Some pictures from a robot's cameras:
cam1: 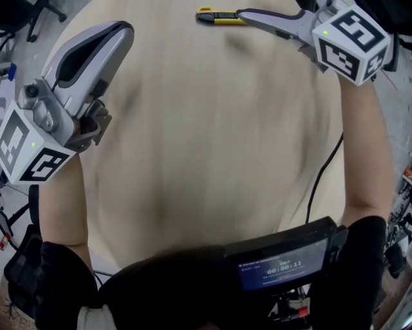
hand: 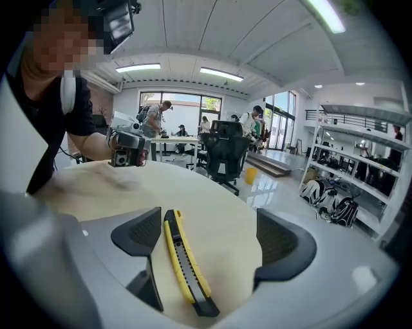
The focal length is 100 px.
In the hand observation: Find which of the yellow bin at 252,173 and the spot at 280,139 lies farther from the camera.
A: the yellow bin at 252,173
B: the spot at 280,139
B
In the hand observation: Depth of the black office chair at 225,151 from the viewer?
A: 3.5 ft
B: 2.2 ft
A
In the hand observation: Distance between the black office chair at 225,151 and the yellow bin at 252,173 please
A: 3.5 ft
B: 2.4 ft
A
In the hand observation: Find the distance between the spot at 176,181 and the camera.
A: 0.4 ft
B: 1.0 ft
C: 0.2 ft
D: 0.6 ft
B
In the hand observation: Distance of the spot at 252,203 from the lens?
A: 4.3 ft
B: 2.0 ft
A
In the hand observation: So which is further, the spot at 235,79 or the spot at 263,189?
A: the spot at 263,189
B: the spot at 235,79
B
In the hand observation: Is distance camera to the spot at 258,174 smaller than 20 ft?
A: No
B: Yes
B
